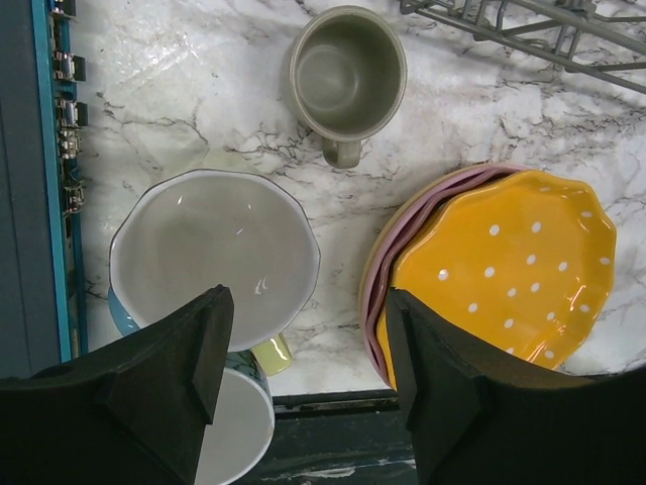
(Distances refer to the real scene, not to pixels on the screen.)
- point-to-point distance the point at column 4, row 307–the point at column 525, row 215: 12.8 inches
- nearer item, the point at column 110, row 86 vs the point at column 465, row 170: The point at column 110, row 86
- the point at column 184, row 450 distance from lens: 3.9 inches
